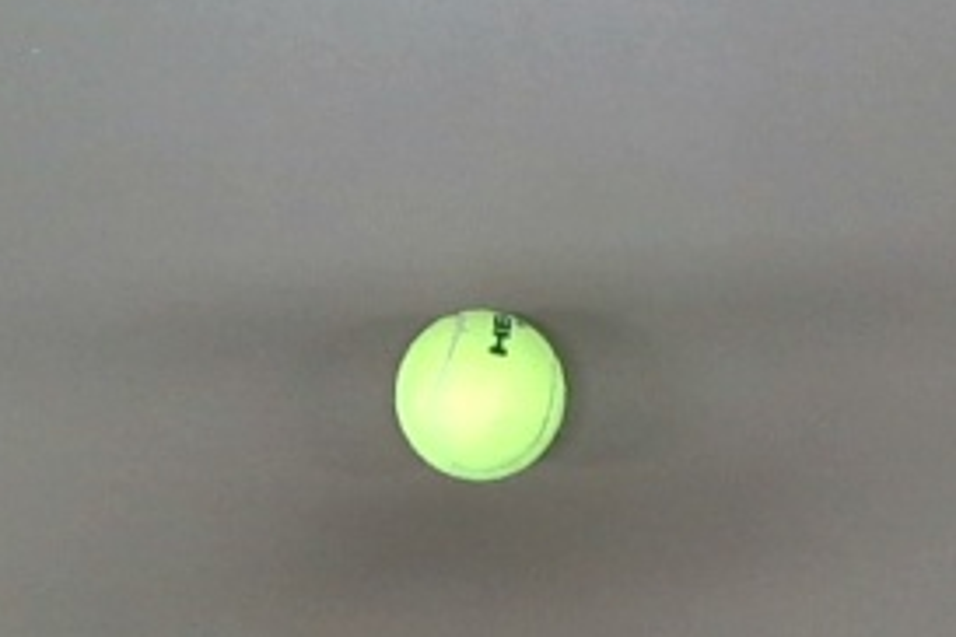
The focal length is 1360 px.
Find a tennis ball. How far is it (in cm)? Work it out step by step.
Pixel: (485, 383)
Endpoints: (481, 309), (481, 481)
Size in pixels = 481 − 309 = 172 px
True size ≈ 6.4 cm
Depth = focal length × true size / size in pixels = 1360 × 6.4 / 172 = 50.6 cm
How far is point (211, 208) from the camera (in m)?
0.550
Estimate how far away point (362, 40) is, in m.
0.535
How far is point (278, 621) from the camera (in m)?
0.587
